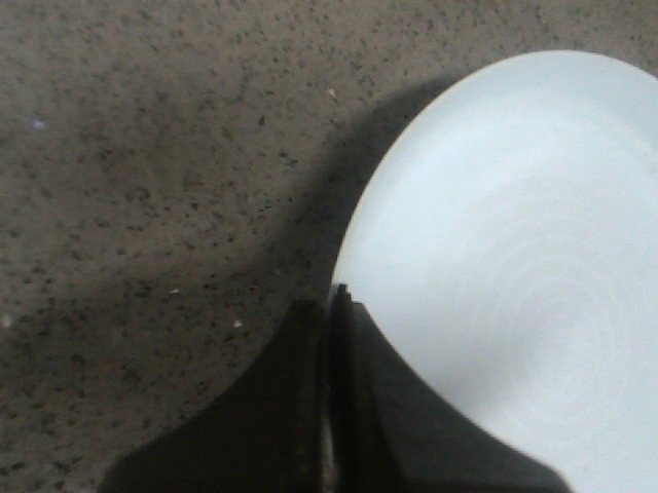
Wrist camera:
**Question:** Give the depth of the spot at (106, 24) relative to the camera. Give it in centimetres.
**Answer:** 16.5 centimetres

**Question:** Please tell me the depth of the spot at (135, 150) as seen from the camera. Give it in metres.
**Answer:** 0.160 metres

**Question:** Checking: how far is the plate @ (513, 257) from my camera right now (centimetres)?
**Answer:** 17.8 centimetres

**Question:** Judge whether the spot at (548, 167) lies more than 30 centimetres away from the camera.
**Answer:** No

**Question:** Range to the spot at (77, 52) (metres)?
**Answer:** 0.161 metres

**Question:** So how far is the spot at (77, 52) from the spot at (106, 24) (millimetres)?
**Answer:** 14 millimetres

